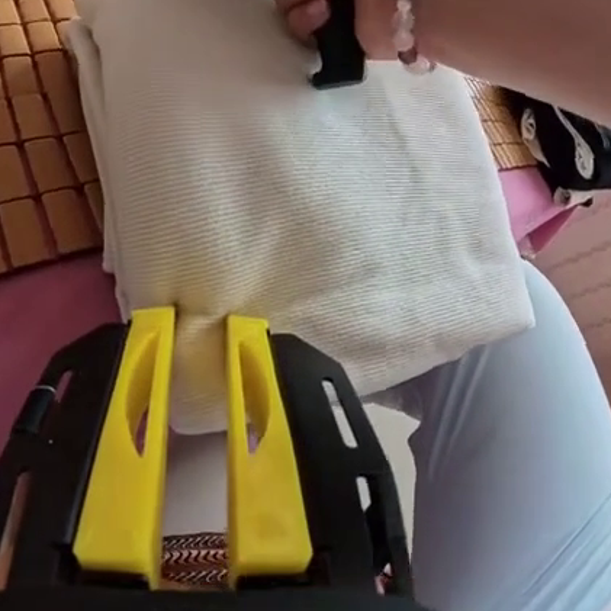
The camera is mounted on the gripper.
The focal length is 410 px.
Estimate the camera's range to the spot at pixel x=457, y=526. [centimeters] 27.3
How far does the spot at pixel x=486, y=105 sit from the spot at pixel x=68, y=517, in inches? 28.6
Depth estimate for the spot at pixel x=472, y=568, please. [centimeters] 24.6
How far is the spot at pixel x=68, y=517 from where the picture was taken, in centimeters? 5.7
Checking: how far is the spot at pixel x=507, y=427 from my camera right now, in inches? 11.5
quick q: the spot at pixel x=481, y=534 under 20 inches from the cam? yes
